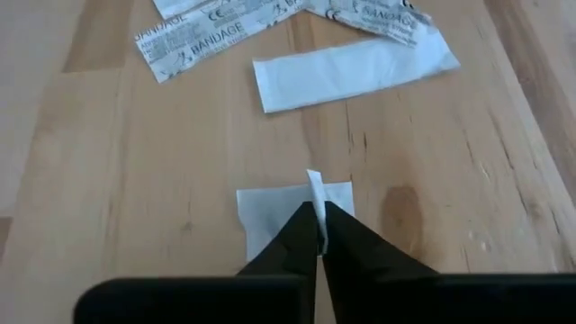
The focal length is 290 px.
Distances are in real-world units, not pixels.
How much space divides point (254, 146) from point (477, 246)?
9.6 cm

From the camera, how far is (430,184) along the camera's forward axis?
0.118 m

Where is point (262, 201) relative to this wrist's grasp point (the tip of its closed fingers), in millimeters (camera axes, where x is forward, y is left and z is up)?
(9, 23, 3)

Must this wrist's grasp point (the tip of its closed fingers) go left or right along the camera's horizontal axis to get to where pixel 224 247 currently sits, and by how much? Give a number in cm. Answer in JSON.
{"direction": "left", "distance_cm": 3.7}

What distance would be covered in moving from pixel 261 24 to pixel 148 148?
0.265 ft

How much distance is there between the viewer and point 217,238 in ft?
0.375

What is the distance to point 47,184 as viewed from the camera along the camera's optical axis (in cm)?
12.4

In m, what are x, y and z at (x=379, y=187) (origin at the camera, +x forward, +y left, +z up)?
(0.118, -0.035, -0.010)

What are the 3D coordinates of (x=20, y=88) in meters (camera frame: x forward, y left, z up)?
(0.141, 0.133, 0.036)

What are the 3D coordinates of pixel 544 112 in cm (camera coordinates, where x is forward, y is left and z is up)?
(12.6, -11.0, 2.2)

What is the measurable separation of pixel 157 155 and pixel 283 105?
0.059 m

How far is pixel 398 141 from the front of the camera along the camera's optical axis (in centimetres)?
12.4

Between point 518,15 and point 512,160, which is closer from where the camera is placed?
point 512,160

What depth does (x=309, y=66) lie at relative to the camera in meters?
0.138

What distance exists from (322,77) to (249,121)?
39 mm

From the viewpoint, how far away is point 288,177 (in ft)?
0.397

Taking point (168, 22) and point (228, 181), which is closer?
point (228, 181)

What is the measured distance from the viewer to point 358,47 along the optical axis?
14.0 centimetres

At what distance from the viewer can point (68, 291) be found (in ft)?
0.361

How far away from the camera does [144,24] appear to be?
150mm

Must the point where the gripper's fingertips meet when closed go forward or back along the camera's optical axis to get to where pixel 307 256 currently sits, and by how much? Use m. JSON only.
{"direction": "back", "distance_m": 0.044}

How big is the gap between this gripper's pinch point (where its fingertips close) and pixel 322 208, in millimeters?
12

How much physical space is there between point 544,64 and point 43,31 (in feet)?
0.815

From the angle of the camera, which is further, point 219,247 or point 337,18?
point 337,18

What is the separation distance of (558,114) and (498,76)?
0.096ft
